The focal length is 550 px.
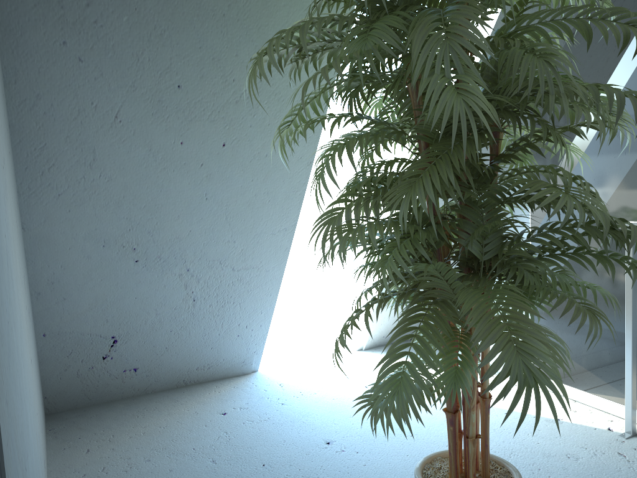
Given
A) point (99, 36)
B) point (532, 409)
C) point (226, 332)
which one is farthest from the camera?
point (226, 332)

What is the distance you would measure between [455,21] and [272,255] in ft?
5.59

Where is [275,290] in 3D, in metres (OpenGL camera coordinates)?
(-0.22, -0.26, -2.80)

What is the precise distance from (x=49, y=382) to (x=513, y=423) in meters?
2.11

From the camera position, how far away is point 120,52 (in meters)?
1.73

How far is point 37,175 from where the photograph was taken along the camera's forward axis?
189cm

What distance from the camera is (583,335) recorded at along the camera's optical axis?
2.51m

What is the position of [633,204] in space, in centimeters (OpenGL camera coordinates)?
(128, 14, -225)

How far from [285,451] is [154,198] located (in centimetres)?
114

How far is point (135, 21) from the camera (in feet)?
5.55

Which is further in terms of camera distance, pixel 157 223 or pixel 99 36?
pixel 157 223

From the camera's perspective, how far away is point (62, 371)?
2.57 metres

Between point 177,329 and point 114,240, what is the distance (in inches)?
26.7

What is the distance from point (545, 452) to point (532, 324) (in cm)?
134

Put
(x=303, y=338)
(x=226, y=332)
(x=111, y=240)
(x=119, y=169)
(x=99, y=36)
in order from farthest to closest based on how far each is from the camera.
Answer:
1. (x=303, y=338)
2. (x=226, y=332)
3. (x=111, y=240)
4. (x=119, y=169)
5. (x=99, y=36)

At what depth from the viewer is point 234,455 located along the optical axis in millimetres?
2216

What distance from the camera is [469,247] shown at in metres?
1.32

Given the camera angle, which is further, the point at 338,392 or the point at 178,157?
the point at 338,392

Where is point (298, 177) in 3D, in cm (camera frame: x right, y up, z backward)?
(-9, 26, -237)

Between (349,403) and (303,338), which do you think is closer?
(349,403)

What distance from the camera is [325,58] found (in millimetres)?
2040

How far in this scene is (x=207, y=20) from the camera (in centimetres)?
177

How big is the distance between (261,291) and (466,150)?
171 centimetres
